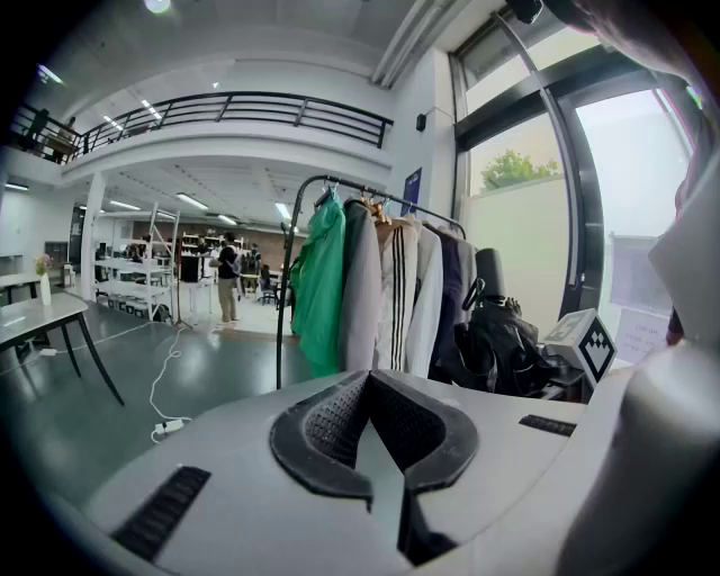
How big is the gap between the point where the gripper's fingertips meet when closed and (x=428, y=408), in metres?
0.053

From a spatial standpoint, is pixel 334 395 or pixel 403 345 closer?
pixel 334 395

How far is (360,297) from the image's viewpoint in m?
0.550

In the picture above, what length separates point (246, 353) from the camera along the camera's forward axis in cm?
187.2

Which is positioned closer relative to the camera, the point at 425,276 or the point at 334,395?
the point at 334,395

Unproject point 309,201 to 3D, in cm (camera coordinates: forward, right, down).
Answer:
(377.0, -126.4, -208.0)

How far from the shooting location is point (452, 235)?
2.575 feet

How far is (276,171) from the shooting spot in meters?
2.522

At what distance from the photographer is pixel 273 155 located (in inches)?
70.53

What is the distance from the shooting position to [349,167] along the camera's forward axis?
82.36 inches

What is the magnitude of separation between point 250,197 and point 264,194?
650 mm

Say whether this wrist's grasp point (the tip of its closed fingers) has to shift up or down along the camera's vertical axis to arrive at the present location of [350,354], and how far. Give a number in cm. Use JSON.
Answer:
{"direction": "down", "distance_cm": 16.6}

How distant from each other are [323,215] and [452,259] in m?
0.606

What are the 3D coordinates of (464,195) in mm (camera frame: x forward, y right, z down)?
(1317, 942, -854)

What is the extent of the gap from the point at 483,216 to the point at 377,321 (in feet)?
4.233

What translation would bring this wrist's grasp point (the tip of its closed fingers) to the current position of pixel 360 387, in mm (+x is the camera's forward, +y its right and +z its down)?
(-16, -9, 7)

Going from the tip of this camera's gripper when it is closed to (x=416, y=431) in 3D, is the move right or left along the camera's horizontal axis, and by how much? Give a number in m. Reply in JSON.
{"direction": "right", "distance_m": 0.018}

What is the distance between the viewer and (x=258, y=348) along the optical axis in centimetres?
210.8

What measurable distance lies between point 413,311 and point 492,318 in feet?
1.768

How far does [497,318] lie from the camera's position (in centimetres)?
15.2

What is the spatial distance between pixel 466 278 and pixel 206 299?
5603mm

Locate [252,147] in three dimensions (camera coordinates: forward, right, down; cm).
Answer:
(168.0, -149.1, -190.5)

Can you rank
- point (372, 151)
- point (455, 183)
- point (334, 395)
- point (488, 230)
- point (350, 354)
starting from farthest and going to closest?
point (372, 151) → point (455, 183) → point (488, 230) → point (350, 354) → point (334, 395)

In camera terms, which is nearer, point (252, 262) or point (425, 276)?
point (425, 276)

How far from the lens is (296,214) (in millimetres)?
711

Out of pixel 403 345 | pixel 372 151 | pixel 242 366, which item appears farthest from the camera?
pixel 372 151

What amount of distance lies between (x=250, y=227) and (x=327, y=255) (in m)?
5.685
